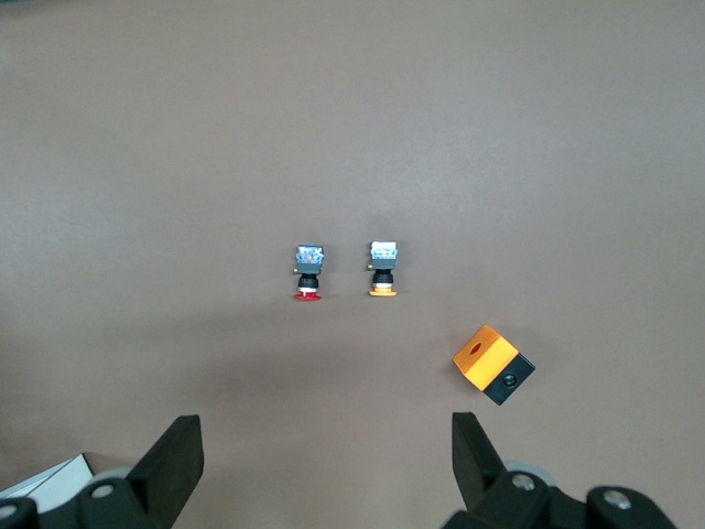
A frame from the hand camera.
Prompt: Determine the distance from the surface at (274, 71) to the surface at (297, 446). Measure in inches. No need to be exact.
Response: About 22 in.

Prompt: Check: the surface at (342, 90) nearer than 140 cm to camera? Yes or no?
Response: Yes.

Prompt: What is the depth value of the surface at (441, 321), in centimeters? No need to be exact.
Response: Looks like 63 cm.

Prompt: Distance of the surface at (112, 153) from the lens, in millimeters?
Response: It's roughly 614 mm from the lens.

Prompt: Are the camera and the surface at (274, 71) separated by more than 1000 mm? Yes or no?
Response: No.

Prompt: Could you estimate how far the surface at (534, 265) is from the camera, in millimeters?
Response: Around 620 mm.

